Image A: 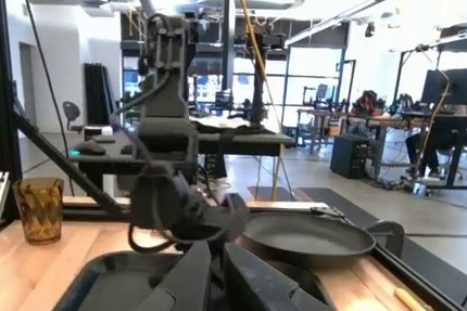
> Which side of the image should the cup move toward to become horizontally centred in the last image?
right
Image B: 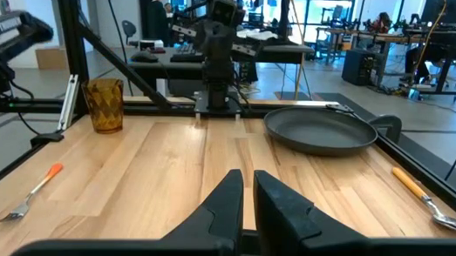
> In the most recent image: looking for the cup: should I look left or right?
left
